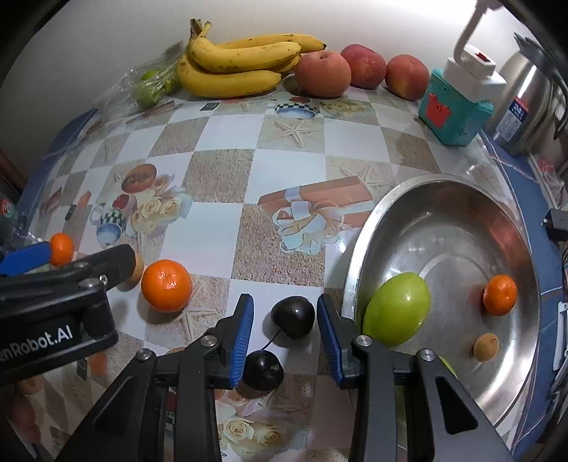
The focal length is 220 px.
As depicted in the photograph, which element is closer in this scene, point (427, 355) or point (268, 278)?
point (427, 355)

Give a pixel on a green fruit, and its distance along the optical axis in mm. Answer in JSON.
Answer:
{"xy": [397, 313], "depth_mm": 106}

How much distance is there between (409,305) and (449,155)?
21.6 cm

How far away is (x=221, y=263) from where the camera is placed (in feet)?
0.511

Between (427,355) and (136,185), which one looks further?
(136,185)

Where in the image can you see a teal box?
(454, 110)

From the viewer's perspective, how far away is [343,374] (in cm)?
6.3

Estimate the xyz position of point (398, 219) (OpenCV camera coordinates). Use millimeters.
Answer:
(84, -18, 143)

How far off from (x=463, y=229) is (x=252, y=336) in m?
0.208

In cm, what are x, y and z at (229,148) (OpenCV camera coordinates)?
(-5.2, -9.4, 19.6)

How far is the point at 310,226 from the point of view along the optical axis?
163 millimetres

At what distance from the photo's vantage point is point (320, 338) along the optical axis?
0.134 m

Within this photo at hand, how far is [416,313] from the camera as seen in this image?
0.344ft

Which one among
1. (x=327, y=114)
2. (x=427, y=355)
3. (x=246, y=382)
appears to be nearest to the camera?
(x=427, y=355)

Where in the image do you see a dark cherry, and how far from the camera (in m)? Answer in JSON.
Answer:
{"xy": [293, 317], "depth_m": 0.124}

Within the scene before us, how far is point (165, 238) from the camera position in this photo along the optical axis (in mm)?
165

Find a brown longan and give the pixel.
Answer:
(486, 347)

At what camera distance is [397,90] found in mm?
235

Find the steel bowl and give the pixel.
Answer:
[511, 228]

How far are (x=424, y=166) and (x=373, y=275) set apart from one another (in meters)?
0.146

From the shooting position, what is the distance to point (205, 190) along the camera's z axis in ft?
0.592

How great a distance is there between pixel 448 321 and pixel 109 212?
0.339m

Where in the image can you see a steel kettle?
(528,106)
